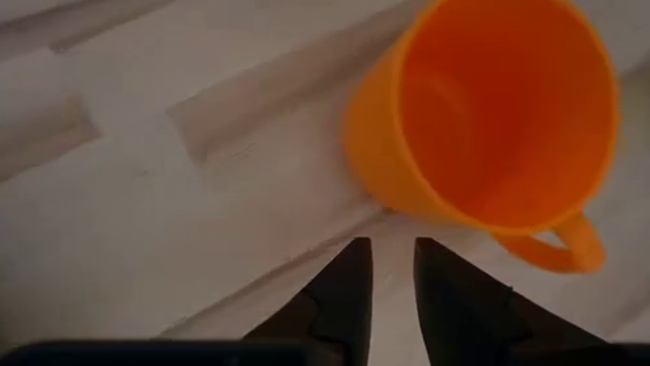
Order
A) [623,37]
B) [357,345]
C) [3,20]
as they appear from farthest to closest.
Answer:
[623,37]
[3,20]
[357,345]

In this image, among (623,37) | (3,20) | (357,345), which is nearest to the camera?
(357,345)

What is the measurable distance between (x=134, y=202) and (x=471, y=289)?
173 mm

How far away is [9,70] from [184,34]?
2.95 inches

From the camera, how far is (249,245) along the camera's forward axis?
0.692 feet

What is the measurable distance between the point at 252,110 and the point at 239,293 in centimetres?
8.9

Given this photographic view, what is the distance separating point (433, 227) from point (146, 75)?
0.162 m

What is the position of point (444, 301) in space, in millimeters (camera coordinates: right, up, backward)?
(22, -22, -77)

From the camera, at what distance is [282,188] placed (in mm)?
214

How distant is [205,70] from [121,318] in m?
0.122

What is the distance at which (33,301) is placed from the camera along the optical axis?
0.195 meters

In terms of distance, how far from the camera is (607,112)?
0.474 feet

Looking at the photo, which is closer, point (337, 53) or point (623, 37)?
point (337, 53)

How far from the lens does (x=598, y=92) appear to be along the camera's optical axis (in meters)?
0.147

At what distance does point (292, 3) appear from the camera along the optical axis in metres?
0.216

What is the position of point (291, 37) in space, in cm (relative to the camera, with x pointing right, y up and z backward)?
(-1.6, 7.3, -21.6)

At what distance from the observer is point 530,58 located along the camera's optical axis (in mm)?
166

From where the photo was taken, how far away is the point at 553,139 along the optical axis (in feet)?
0.549

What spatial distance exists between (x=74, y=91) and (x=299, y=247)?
12.5 centimetres

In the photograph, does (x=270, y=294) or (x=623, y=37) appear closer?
(x=270, y=294)

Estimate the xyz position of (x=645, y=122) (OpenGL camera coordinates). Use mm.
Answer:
(203, 38, -252)

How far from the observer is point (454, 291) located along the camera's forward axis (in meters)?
0.073
